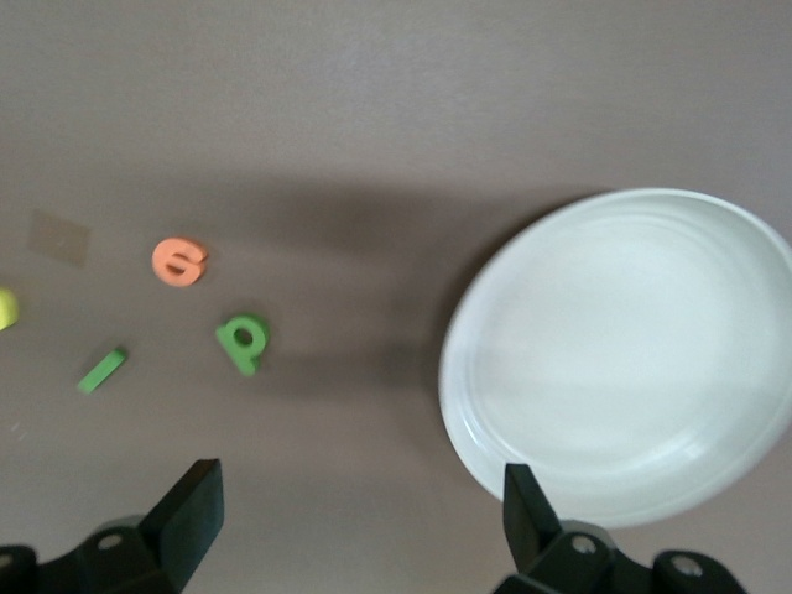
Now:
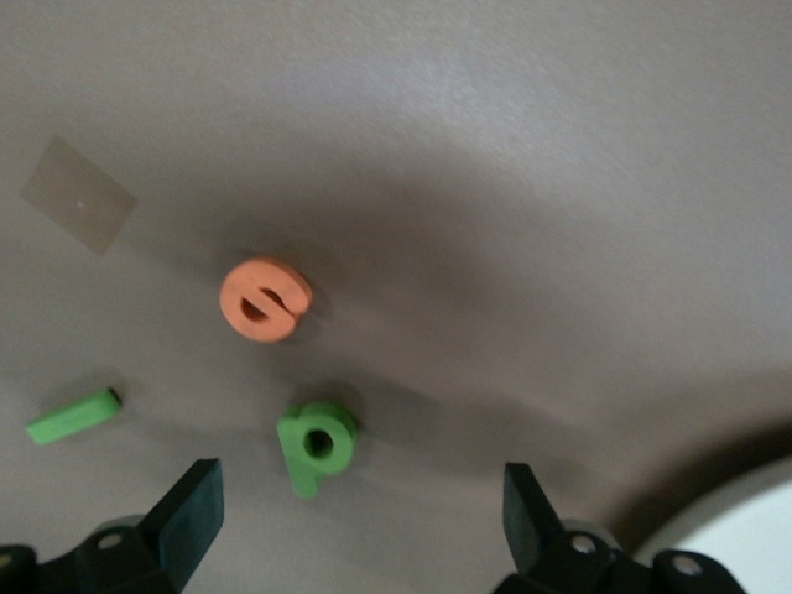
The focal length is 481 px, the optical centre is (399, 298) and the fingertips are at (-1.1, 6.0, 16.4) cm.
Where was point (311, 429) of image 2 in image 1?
[235, 329]
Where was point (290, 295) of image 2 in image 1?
[191, 253]
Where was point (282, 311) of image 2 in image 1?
[190, 264]
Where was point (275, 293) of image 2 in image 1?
[182, 255]
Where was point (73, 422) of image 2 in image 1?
[102, 373]
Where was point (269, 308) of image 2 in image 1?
[182, 265]
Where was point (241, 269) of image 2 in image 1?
[158, 247]
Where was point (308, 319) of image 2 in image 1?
[210, 265]
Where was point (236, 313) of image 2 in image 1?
[166, 274]
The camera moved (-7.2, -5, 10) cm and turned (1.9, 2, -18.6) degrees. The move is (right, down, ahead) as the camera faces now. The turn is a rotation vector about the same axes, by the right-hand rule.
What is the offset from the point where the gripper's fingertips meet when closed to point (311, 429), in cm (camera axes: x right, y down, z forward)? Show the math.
Match in image 1: (235, 329)
Lens distortion: small
Corrected for the turn = (235, 329) rotated by (-1.9, -2, 18.6) degrees = (212, 288)
Shift in y = 288 − 429 = -141 px
Pixels from centre = 288 − 298 = -10 px
Depth = (focal length × move down − pixels from centre × move ahead) ÷ shift = (481 × (-5) − (-10) × 10) ÷ (-141) = (-2405 − (-100)) ÷ (-141) = -2305 ÷ (-141) = 16.3 cm
Right of the camera = (x − centre x) × depth ÷ focal length = (311 − 399) × 16.3 ÷ 481 = -3.0 cm
Down from the camera = (y − centre y) × depth ÷ focal length = (429 − 298) × 16.3 ÷ 481 = 4.4 cm
From the fingertips = (right, down, depth) − fingertips = (-3.0, 4.4, 16.3) − (-1.1, 6.0, 16.4) = (-1.9, -1.6, -0.1) cm
If I closed now, would that point be between the fingertips? maybe
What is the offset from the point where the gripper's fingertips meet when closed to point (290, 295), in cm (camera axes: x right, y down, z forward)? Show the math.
Match in image 1: (191, 253)
Lens distortion: small
Corrected for the turn = (191, 253) rotated by (-1.9, -2, 18.6) degrees = (195, 201)
Shift in x = 195 − 290 = -95 px
Pixels from centre = 195 − 399 = -204 px
Depth = (focal length × move right − pixels from centre × move ahead) ÷ shift = (481 × (-7.2) − (-204) × 10) ÷ (-95) = (-3463.2 − (-2040)) ÷ (-95) = -1423.2 ÷ (-95) = 15.0 cm
Right of the camera = (x − centre x) × depth ÷ focal length = (290 − 399) × 15.0 ÷ 481 = -3.4 cm
Down from the camera = (y − centre y) × depth ÷ focal length = (295 − 298) × 15.0 ÷ 481 = -0.1 cm
From the fingertips = (right, down, depth) − fingertips = (-3.4, -0.1, 15.0) − (-1.1, 6.0, 16.4) = (-2.3, -6.1, -1.4) cm
If I closed now, would that point be between the fingertips? no
